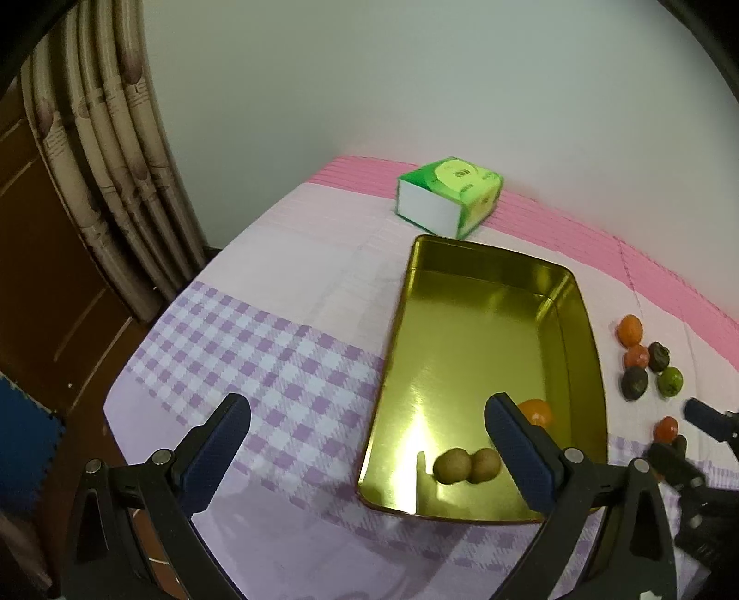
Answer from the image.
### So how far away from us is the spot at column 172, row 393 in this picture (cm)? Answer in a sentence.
In this image, the depth of the spot at column 172, row 393 is roughly 21.3 cm.

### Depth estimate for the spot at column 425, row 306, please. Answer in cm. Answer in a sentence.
In camera coordinates, the spot at column 425, row 306 has a depth of 27.0 cm.

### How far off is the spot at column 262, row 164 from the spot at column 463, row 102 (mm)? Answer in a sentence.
The direct distance between the spot at column 463, row 102 and the spot at column 262, row 164 works out to 498 mm.

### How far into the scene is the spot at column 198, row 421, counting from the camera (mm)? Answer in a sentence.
The estimated depth of the spot at column 198, row 421 from the camera is 200 mm.

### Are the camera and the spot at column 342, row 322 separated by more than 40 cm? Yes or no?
No

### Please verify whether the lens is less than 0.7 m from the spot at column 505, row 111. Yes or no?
Yes

